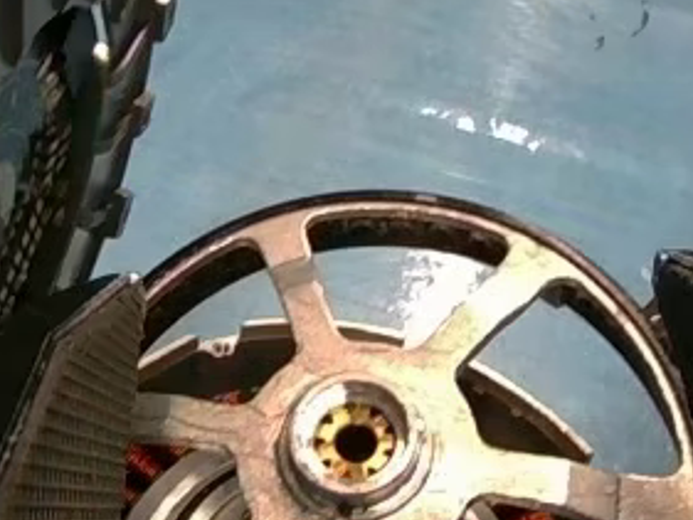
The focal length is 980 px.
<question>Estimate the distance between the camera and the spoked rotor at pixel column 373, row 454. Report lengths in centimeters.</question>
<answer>10.2 cm.</answer>
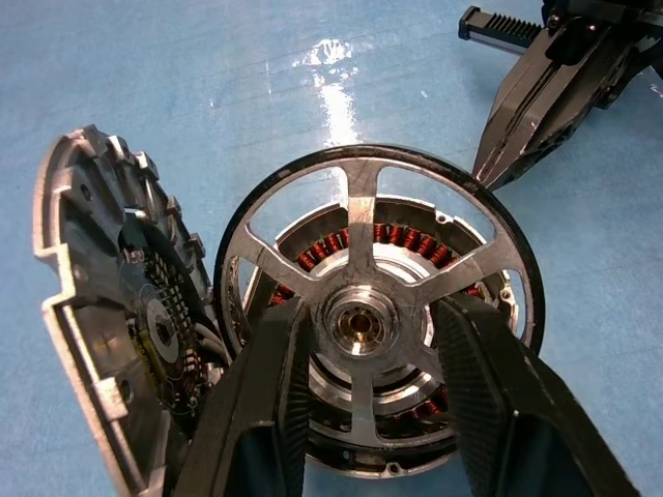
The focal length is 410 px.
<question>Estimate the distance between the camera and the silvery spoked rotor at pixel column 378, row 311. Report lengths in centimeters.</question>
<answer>9.6 cm.</answer>
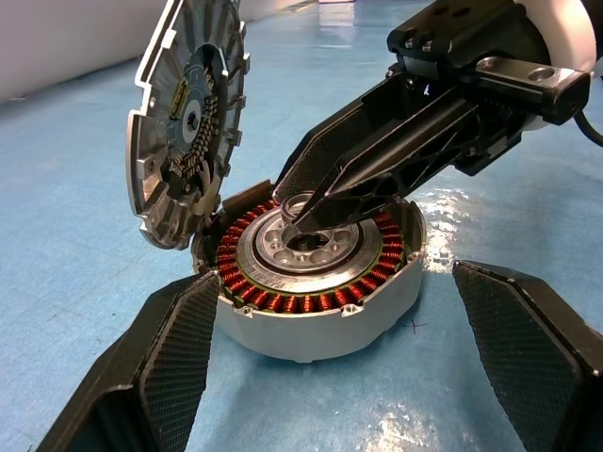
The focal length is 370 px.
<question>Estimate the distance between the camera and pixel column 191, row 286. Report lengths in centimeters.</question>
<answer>8.6 cm.</answer>
